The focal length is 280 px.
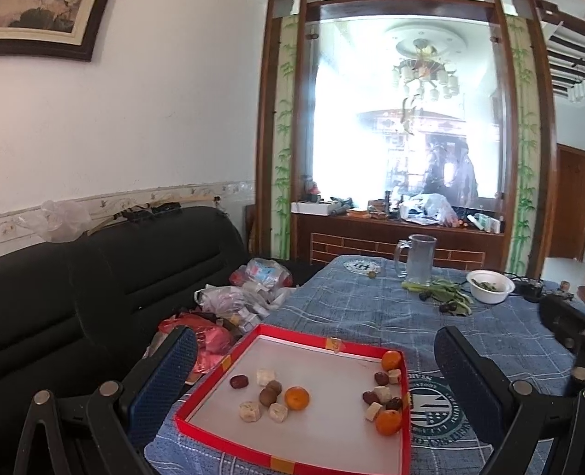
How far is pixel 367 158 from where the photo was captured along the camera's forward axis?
1595mm

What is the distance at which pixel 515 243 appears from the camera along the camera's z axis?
49.67 inches

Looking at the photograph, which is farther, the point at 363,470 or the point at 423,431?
the point at 423,431

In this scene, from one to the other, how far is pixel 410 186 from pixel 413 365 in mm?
1291

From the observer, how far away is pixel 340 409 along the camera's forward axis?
0.315m

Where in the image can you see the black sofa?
[43, 302]

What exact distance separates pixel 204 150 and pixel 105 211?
744 millimetres

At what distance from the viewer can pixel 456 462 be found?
0.683 ft

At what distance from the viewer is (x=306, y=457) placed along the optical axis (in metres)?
0.239

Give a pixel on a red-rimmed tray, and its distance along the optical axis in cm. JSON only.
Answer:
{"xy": [292, 467], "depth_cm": 21.2}

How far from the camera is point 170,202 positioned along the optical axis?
1365mm

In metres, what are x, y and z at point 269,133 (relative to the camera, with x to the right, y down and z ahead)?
(-0.150, -0.659, 1.719)

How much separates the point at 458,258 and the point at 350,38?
1.494 metres

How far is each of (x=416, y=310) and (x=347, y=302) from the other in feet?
0.567

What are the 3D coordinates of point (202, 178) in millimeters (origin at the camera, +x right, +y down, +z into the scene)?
(-537, -348, 1603)

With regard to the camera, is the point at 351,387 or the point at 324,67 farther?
the point at 324,67

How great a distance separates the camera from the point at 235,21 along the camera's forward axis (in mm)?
1475

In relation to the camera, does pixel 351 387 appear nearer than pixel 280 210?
Yes

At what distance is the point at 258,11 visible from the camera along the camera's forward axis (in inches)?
63.87
